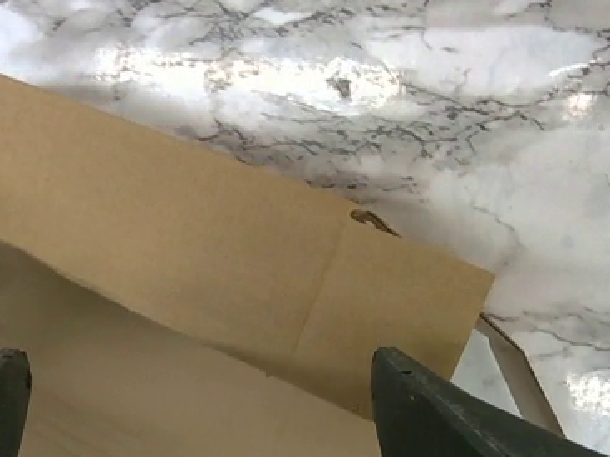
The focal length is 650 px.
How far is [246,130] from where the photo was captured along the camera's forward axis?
0.271 m

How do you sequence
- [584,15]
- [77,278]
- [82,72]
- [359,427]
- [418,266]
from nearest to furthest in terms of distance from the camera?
1. [418,266]
2. [77,278]
3. [584,15]
4. [359,427]
5. [82,72]

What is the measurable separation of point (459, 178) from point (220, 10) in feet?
0.379

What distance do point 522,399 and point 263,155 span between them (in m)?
0.139

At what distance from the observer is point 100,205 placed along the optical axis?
0.185 meters

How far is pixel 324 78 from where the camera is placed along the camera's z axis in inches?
10.26

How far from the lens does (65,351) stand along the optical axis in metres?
0.292

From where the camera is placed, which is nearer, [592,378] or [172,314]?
[172,314]

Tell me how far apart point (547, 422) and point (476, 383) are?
2.9 cm

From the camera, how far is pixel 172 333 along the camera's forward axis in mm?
280

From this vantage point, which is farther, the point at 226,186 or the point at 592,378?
the point at 592,378

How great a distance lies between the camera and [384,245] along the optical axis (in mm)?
168

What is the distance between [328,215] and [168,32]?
0.473ft

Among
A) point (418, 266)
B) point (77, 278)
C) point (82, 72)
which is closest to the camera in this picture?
point (418, 266)

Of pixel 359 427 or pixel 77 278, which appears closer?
pixel 77 278

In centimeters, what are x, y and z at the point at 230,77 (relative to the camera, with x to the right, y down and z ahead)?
(-3.1, -6.1, 27.0)

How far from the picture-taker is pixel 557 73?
241mm

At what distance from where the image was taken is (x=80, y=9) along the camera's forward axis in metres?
0.283

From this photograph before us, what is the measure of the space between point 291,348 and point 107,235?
6.3 cm

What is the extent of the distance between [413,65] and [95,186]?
0.129 m

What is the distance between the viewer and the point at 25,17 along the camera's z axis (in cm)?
29.0

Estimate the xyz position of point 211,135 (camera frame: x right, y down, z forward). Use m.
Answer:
(-0.039, -0.039, 0.274)

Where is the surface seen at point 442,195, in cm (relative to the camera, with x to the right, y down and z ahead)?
(5.1, -1.2, 25.5)
